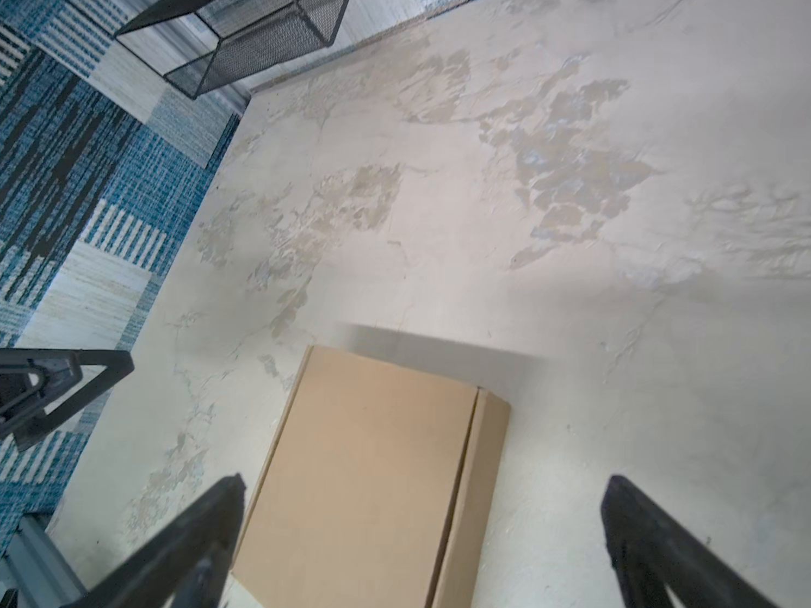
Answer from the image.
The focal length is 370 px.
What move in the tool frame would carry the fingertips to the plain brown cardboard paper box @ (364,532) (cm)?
The gripper should go 3 centimeters to the left, 12 centimeters down and 7 centimeters forward.

